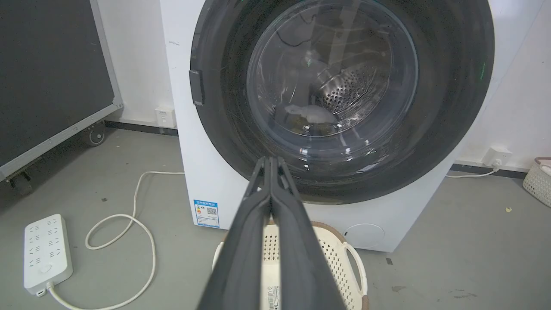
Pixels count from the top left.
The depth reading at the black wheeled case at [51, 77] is 28 inches.
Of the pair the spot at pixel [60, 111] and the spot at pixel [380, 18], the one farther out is the spot at pixel [60, 111].
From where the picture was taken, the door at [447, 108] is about 13 inches away.
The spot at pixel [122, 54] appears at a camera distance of 37 inches.
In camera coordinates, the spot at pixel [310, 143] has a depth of 19 inches.
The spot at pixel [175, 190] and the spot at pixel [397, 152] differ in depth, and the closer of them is the spot at pixel [397, 152].
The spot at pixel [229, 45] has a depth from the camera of 14 inches.
